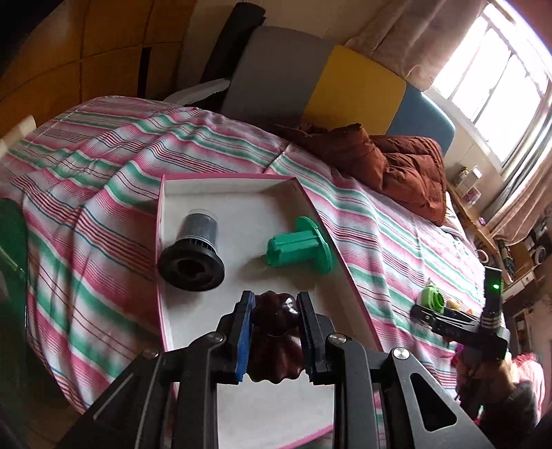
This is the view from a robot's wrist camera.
Give an estimate of the distance between point x=304, y=144 and point x=223, y=79.
A) 109.9 centimeters
B) 70.1 centimeters
C) 44.8 centimeters
D) 172.1 centimeters
=> B
Give an estimate of the distance between point x=376, y=312 and point x=133, y=322.
A) 16.3 centimeters
B) 27.1 centimeters
=> B
Give an estimate of the distance between point x=124, y=273 and point x=156, y=261.
A) 5.4 centimeters
B) 15.9 centimeters
C) 9.2 centimeters
=> A
